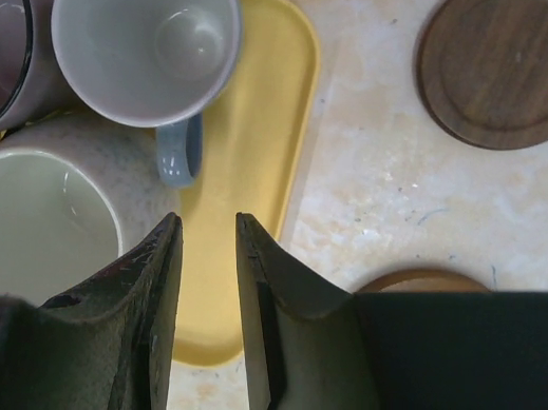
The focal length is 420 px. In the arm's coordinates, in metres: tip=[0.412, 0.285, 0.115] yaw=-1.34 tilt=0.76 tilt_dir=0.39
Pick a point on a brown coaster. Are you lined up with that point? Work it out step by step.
Brown coaster: at (488, 51)
Spot straight below the gripper: (235, 175)
Offset right in the image: about 0.127 m
Offset up in the image: about 0.069 m
Image right, in the arm's axes = (cos(yaw), sin(yaw)) = (cos(-1.34), sin(-1.34)) = (0.229, -0.973)
Image up, in the arm's axes = (-sin(yaw), cos(yaw)) = (0.973, 0.229)
Move = offset right * image right + offset up * image up = 0.127 * (0.229, -0.973) + 0.069 * (0.973, 0.229) = (0.096, -0.108) m
Target = tip + move = (0.412, 0.285) + (0.096, -0.108) = (0.508, 0.177) m
Distance to move = sqrt(0.096^2 + (-0.108)^2) = 0.144 m
Lined up (within 0.02 m)? 0.144 >= 0.02, so no
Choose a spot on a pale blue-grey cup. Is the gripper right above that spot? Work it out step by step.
Pale blue-grey cup: at (148, 24)
Spot straight below the gripper: (235, 175)
Offset right in the image: about -0.040 m
Offset up in the image: about 0.079 m
Image right, in the arm's axes = (cos(yaw), sin(yaw)) = (cos(-1.34), sin(-1.34)) = (0.229, -0.973)
Image up, in the arm's axes = (-sin(yaw), cos(yaw)) = (0.973, 0.229)
Move = offset right * image right + offset up * image up = -0.040 * (0.229, -0.973) + 0.079 * (0.973, 0.229) = (0.068, 0.057) m
Target = tip + move = (0.412, 0.285) + (0.068, 0.057) = (0.480, 0.342) m
Distance to move = sqrt(0.068^2 + 0.057^2) = 0.089 m
Lined up (within 0.02 m)? 0.089 >= 0.02, so no
